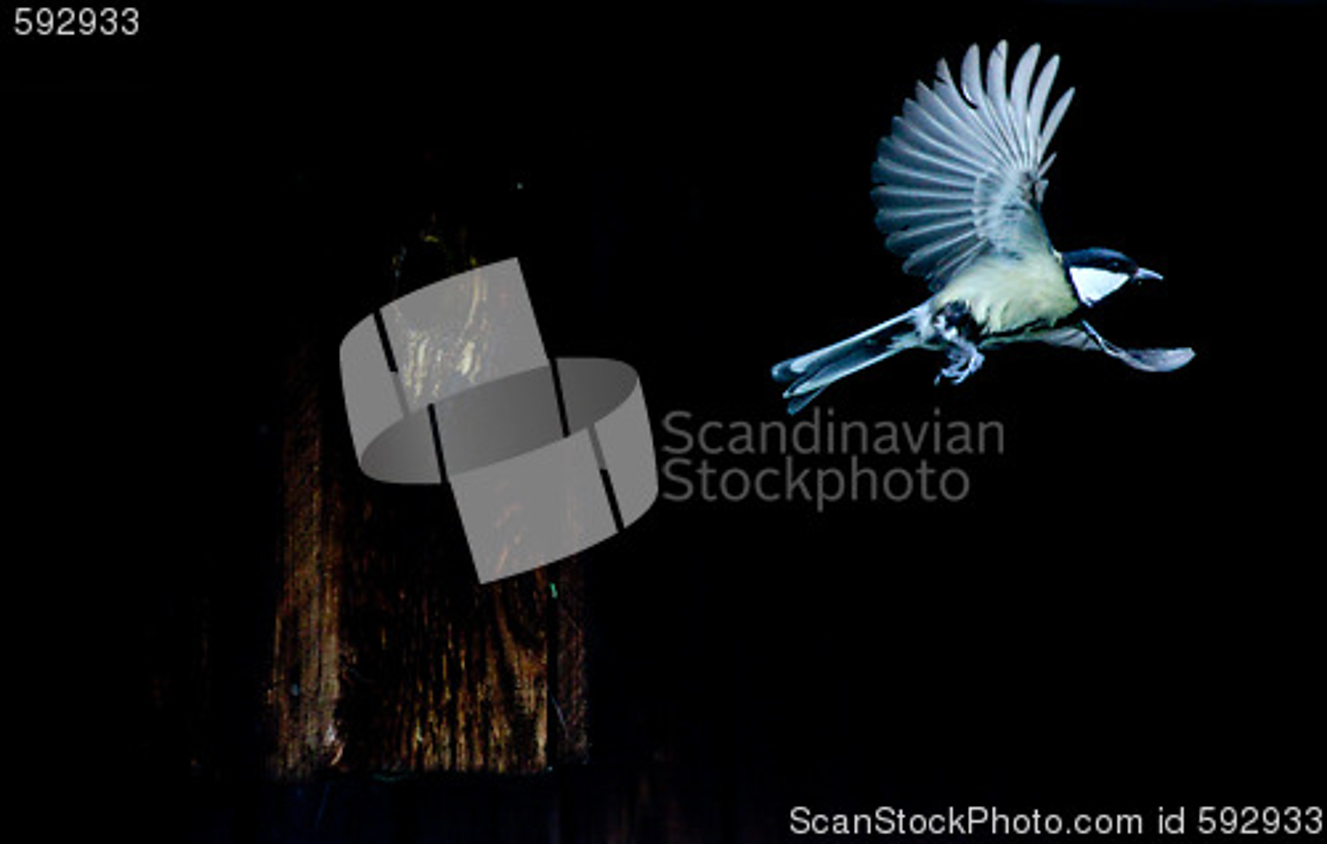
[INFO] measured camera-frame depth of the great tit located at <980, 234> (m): 0.752
